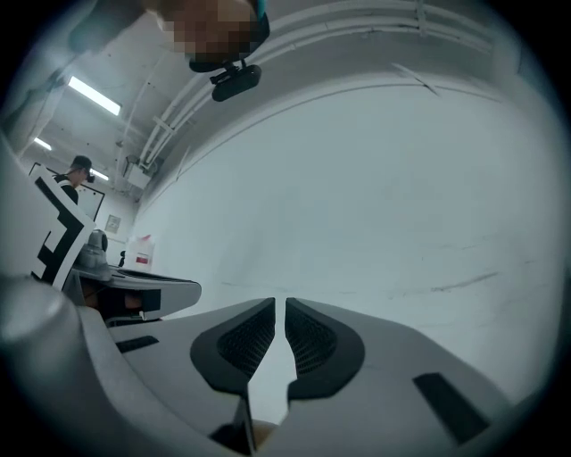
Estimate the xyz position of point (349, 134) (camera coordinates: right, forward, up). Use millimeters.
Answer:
(277, 468, 409)

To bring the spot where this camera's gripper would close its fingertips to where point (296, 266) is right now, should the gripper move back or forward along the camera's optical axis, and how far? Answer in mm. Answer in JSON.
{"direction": "forward", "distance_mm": 305}

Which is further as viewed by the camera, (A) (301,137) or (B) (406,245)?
(A) (301,137)

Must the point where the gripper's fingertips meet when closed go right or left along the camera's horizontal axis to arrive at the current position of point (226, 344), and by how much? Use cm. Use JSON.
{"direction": "left", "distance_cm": 2.2}

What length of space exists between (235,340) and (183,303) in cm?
8.8

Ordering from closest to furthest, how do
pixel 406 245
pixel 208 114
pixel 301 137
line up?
1. pixel 406 245
2. pixel 301 137
3. pixel 208 114

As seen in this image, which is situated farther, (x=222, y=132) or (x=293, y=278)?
(x=222, y=132)

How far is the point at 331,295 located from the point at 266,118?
1.150 meters

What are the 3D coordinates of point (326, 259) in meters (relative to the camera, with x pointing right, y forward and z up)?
(0.123, 0.378, -0.082)

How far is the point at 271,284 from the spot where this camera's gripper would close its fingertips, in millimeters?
346

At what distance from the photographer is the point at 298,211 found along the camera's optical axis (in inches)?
18.42

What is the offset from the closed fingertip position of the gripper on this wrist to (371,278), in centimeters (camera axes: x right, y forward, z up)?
(23.7, 20.2, -7.0)

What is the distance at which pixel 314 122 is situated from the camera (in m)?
0.581

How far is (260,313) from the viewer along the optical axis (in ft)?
0.269

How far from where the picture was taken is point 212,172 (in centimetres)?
88.9

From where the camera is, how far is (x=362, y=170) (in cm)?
40.2

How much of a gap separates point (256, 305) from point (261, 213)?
47.3 cm

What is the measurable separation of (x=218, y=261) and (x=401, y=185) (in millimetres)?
759

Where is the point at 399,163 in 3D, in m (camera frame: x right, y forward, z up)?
(0.389, 0.347, 0.227)

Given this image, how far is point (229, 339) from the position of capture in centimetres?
5.6

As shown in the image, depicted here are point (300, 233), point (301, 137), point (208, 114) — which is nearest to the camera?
point (300, 233)

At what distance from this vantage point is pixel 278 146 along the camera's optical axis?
633mm

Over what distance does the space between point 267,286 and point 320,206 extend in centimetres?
32.1

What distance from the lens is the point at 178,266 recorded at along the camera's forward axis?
29.12 inches

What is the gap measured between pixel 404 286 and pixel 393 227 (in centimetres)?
16.0

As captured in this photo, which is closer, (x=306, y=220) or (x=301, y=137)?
(x=306, y=220)

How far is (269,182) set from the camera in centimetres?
57.5
